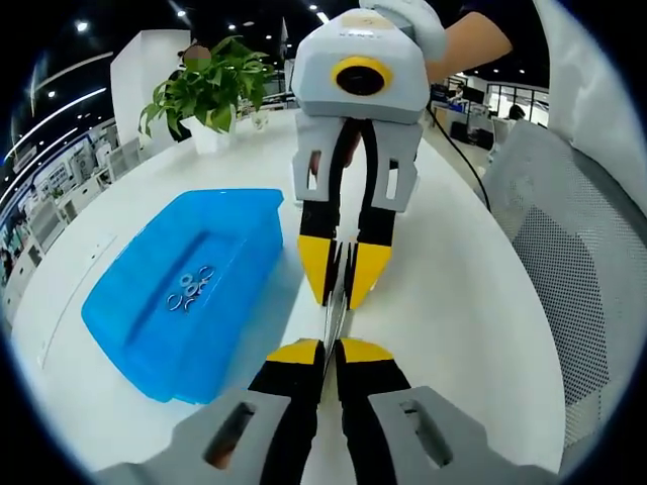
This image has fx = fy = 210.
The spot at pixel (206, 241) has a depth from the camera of 19.9 cm.
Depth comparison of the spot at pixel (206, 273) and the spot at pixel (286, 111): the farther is the spot at pixel (286, 111).
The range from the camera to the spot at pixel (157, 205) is 28.7 cm.
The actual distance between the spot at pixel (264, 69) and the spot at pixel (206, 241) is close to 53.0 cm.
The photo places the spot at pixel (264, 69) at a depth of 42.3 cm.
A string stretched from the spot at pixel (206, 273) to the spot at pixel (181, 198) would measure 8.4 cm.
